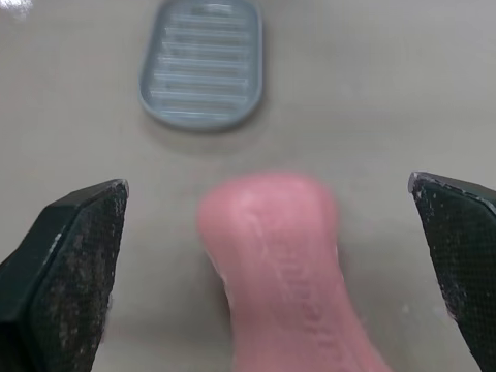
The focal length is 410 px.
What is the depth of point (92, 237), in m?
0.078
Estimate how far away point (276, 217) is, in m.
0.137
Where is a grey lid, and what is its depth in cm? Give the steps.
Pixel: (200, 76)
Endpoints: (145, 62), (261, 62)
Size in the image = 261 - 145 = 116 px
True size: about 6.2 cm
Depth = focal length * true size / size in the image = 410 * 6.2 / 116 = 21.9 cm
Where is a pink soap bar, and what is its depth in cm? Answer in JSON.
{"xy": [268, 226], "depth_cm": 13.5}
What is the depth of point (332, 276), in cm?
13.0
